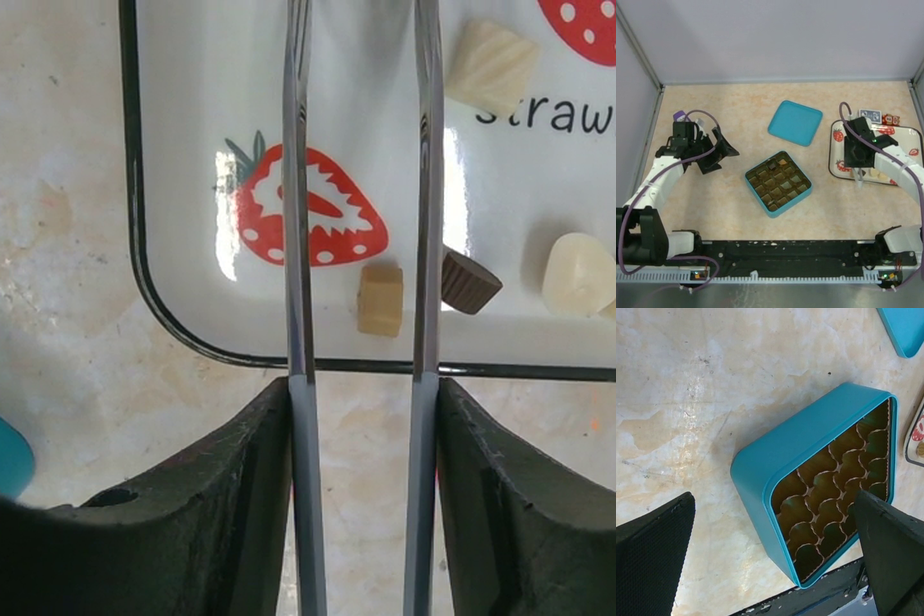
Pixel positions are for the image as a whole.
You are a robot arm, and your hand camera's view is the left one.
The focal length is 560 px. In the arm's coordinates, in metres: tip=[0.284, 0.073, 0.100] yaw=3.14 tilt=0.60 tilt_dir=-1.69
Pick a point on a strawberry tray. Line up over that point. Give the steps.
Strawberry tray: pixel (145, 256)
Spot straight below the gripper: (355, 318)
Offset right in the picture: about -0.075 m
Offset up in the picture: about 0.024 m
Picture right, in the arm's axes = (cos(yaw), sin(yaw)) = (cos(3.14), sin(3.14)) = (-1.000, 0.002)
Picture up, in the arm's axes = (-sin(yaw), cos(yaw)) = (-0.002, -1.000)
Move = offset right * picture right + offset up * picture up = -0.075 * (-1.000, 0.002) + 0.024 * (-0.002, -1.000) = (0.075, -0.024) m
New position = tip + move = (0.284, 0.073) + (0.075, -0.024) = (0.359, 0.049) m
Distance to move = sqrt(0.075^2 + (-0.024)^2) = 0.079 m
Lined up before moving (within 0.02 m)? 0.079 >= 0.02, so no
